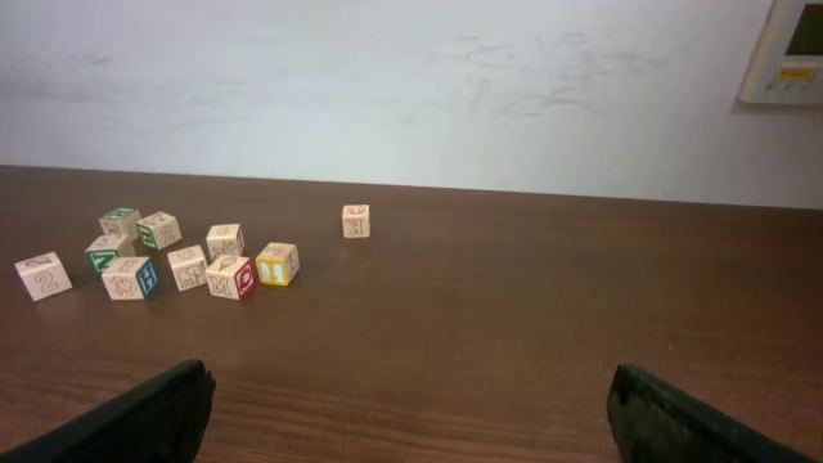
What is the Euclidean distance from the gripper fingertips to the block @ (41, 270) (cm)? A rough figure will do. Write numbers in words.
Forty-five centimetres
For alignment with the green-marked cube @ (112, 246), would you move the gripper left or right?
Left
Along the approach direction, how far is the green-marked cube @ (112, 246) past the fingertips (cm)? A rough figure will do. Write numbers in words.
Thirty centimetres
